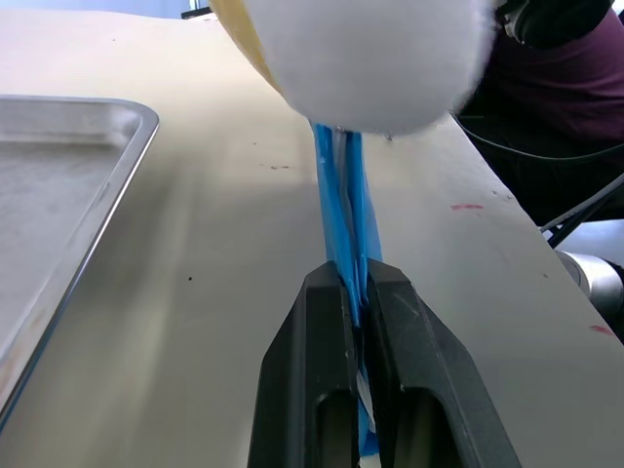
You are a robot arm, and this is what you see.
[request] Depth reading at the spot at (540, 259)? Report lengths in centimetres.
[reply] About 20.7 cm from the camera.
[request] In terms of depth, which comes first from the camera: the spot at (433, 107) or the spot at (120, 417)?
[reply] Closer: the spot at (433, 107)
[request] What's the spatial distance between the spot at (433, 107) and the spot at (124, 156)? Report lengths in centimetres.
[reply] 20.4 cm
